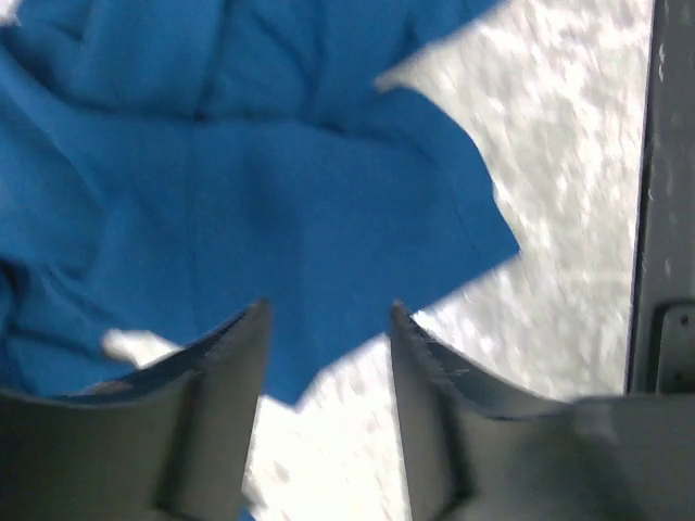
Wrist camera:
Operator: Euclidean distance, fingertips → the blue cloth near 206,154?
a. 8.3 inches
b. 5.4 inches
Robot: b. 5.4 inches
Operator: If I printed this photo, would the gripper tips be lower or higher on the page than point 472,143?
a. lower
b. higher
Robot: a. lower
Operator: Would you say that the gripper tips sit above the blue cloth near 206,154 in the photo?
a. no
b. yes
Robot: a. no
